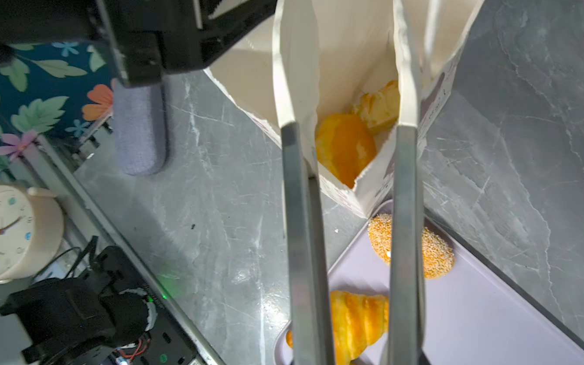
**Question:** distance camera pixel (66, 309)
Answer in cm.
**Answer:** 34.1

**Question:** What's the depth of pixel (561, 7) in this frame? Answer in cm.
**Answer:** 36.5

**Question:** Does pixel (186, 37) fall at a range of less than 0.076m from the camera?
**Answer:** No.

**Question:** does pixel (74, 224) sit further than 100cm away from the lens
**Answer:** No.

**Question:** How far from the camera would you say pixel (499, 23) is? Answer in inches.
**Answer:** 15.3

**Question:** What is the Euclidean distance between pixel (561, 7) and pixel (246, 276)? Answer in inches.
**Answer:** 23.0

